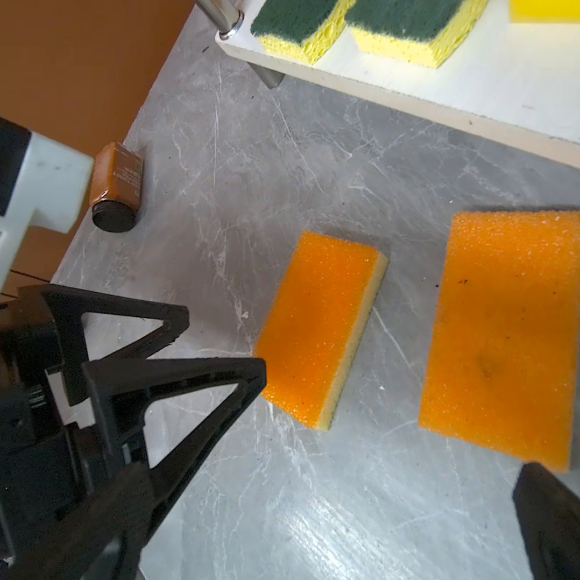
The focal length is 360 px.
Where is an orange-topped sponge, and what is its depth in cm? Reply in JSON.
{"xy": [497, 398], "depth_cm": 17.4}
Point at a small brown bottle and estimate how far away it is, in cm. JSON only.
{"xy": [118, 165], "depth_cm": 45.5}
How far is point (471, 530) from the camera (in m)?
0.180
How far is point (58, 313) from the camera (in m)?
0.194
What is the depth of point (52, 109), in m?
0.510
